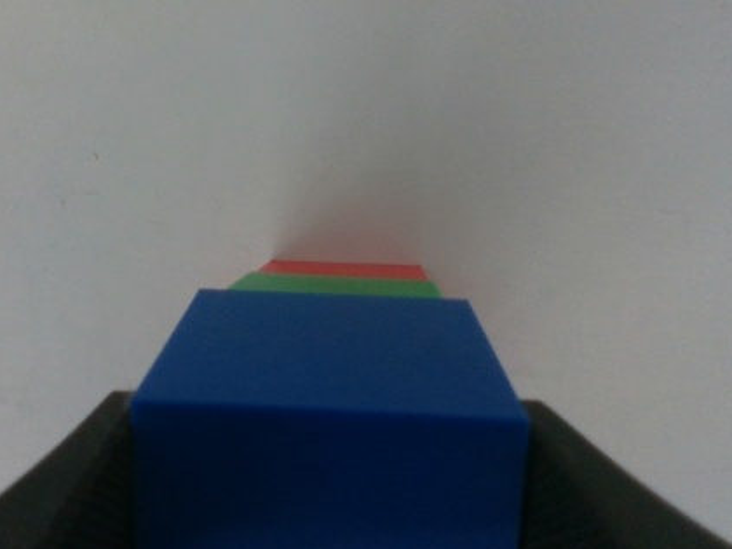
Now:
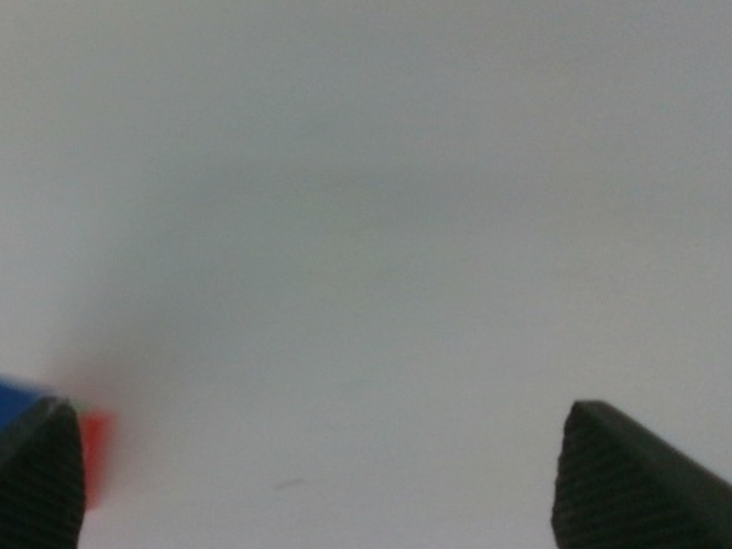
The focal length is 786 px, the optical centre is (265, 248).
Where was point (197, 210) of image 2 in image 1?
out of view
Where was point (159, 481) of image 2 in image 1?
[524, 362]
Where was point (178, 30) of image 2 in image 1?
out of view
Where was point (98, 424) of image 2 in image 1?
[403, 276]
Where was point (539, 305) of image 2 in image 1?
out of view
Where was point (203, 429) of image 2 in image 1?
[590, 271]
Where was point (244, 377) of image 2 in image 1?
[658, 175]
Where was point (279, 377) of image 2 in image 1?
[723, 170]
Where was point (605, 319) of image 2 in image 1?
out of view
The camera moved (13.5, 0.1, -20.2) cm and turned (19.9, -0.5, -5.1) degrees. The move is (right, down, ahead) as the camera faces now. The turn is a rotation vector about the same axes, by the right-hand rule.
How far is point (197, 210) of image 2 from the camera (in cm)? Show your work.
In image 1: out of view, so can't triangulate
Depth ≈ 47.7 cm
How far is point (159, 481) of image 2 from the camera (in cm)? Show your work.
In image 1: (524, 362)
Lens distortion: small
With the camera's turn undone = (524, 362) rotated by (-19.9, 0.5, 5.1) degrees = (540, 697)
Parallax in x = 540 − 159 = 381 px
Pixels from centre = 540 − 265 = 275 px
Depth = (focal length × move right − pixels from centre × move ahead) ÷ parallax = (786 × 13.5 − 275 × (-20.2)) ÷ 381 = (10611 − (-5555)) ÷ 381 = 16166 ÷ 381 = 42.4 cm
